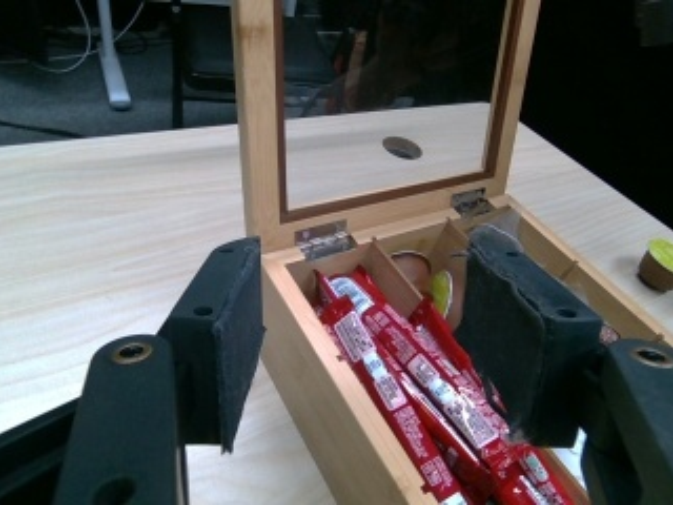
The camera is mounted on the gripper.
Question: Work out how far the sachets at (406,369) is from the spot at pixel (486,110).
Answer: about 21.1cm

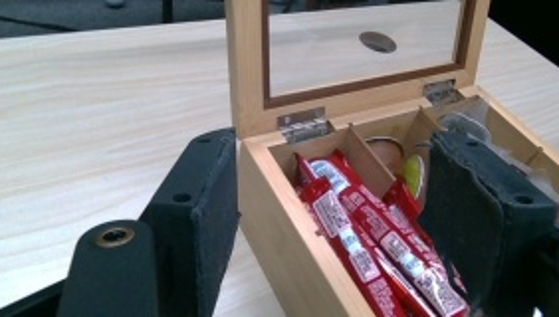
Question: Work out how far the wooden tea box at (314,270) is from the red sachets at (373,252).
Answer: about 3.5cm

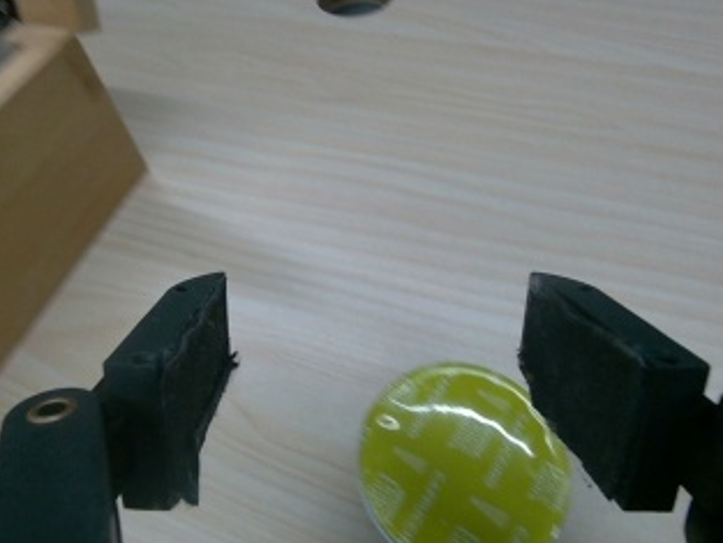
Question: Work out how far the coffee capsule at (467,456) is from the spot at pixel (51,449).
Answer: about 10.3cm

